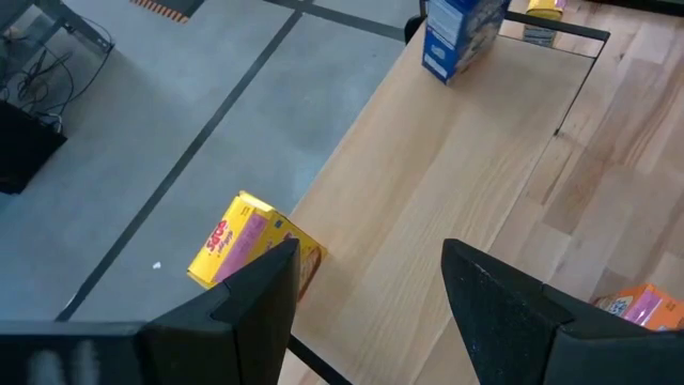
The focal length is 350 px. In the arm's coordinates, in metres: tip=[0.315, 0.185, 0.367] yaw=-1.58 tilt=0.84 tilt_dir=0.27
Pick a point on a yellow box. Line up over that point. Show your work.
Yellow box: at (252, 228)
Spot straight below the gripper: (433, 324)
Gap right in the picture ≈ -0.110 m
Gap up in the picture ≈ 0.057 m
Picture right, in the arm's axes = (cos(yaw), sin(yaw)) = (cos(-1.58), sin(-1.58)) = (-0.009, -1.000)
Picture up, in the arm's axes = (-sin(yaw), cos(yaw)) = (1.000, -0.009)
Move = gap right × picture right + gap up × picture up = -0.110 × (-0.009, -1.000) + 0.057 × (1.000, -0.009) = (0.058, 0.109) m
Target = tip + move = (0.315, 0.185) + (0.058, 0.109) = (0.373, 0.294) m
Distance to move = √(0.058² + 0.109²) = 0.123 m
Lined up to begin with (within 0.02 m)? 0.123 ≥ 0.02, so no
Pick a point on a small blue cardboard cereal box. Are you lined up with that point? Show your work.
Small blue cardboard cereal box: at (464, 20)
Spot straight below the gripper: (433, 324)
Gap right in the picture ≈ 0.065 m
Gap up in the picture ≈ 0.248 m
Picture right, in the arm's axes = (cos(yaw), sin(yaw)) = (cos(-1.58), sin(-1.58)) = (-0.009, -1.000)
Picture up, in the arm's axes = (-sin(yaw), cos(yaw)) = (1.000, -0.009)
Move = gap right × picture right + gap up × picture up = 0.065 × (-0.009, -1.000) + 0.248 × (1.000, -0.009) = (0.247, -0.067) m
Target = tip + move = (0.315, 0.185) + (0.247, -0.067) = (0.562, 0.118) m
Distance to move = √(0.247² + (-0.067)²) = 0.256 m
Lined up (within 0.02 m)? 0.256 ≥ 0.02, so no
